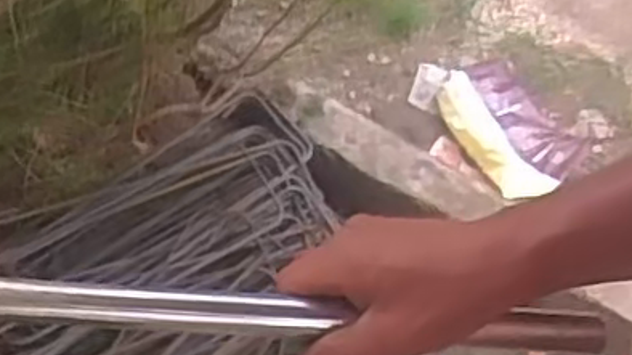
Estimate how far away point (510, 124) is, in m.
1.637
